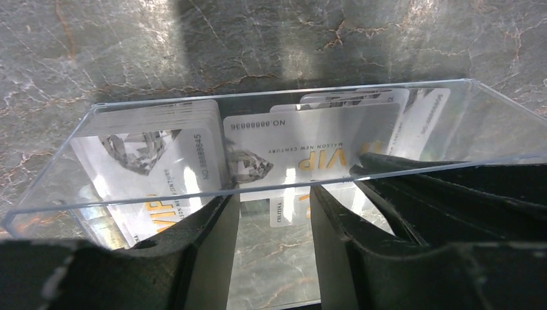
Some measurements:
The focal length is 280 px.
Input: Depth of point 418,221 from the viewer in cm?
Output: 9.7 centimeters.
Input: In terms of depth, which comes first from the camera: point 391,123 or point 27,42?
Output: Point 27,42.
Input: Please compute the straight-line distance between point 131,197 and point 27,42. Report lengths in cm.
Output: 7.1 centimeters.
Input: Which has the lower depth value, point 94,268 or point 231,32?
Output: Point 94,268.
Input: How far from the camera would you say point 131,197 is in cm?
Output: 12.7 centimeters.
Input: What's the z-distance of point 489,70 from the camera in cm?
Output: 14.6 centimeters.
